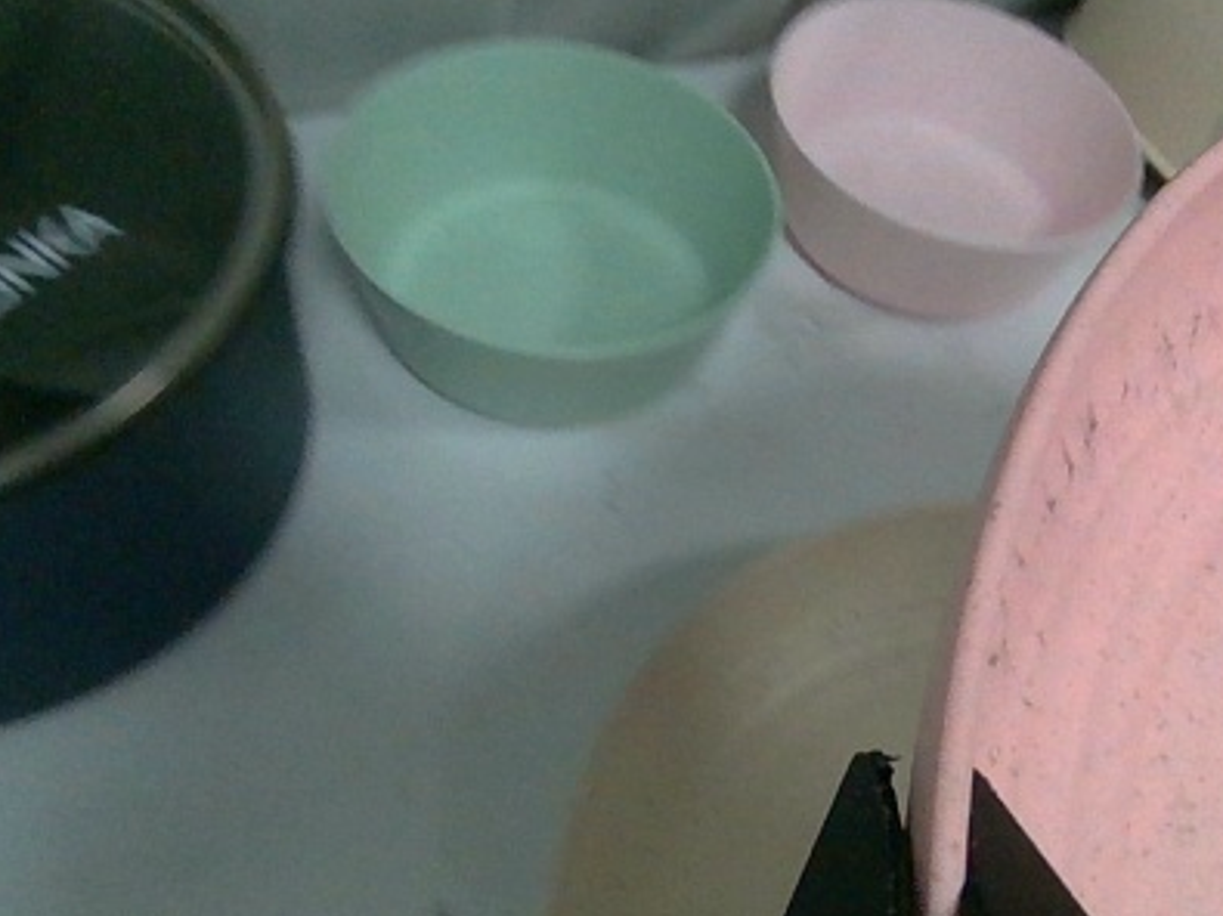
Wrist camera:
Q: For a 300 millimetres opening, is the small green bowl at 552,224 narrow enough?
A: yes
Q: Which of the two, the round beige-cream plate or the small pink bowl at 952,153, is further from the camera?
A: the small pink bowl
